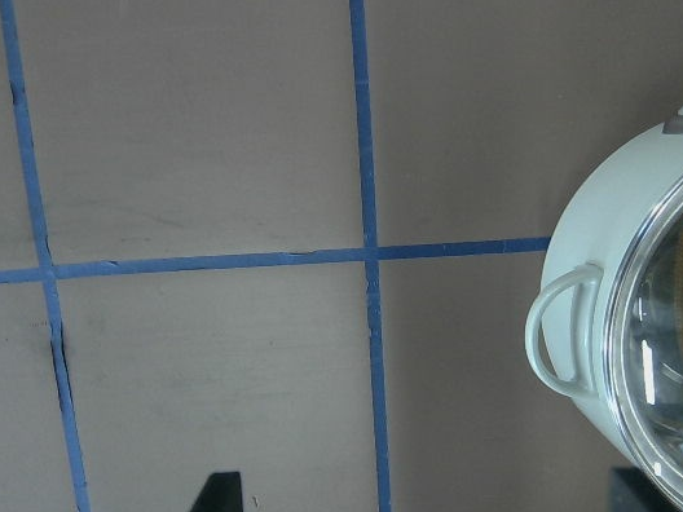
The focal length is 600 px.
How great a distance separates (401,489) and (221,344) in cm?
18.0

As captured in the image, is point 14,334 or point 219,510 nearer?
point 219,510

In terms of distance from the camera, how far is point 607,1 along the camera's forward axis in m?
0.398

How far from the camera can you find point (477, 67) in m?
0.410

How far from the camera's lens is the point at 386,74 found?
41.5cm

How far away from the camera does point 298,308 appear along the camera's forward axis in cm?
44.6

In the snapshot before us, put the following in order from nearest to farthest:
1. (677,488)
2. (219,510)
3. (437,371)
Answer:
(219,510)
(677,488)
(437,371)

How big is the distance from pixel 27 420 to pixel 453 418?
0.328 m

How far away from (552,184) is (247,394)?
0.275 meters

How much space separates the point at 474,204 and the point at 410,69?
10.5 centimetres

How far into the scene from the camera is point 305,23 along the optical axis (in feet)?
1.354

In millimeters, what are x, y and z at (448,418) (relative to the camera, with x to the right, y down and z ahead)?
(82, 125, 453)

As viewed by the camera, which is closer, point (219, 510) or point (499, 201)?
point (219, 510)

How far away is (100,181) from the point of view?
1.440 feet

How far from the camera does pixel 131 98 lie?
428 mm

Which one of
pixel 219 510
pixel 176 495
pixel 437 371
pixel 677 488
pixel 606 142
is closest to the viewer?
pixel 219 510

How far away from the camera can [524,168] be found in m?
0.419

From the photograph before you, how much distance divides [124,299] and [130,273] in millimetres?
20

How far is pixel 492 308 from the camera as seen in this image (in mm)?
437

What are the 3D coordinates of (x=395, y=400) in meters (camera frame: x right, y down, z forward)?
(0.041, 0.110, 0.453)

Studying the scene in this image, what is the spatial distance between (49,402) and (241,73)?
289 mm

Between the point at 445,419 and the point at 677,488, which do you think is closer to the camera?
the point at 677,488

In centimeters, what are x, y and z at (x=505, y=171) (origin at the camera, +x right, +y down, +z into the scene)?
(11.6, -6.0, 42.0)
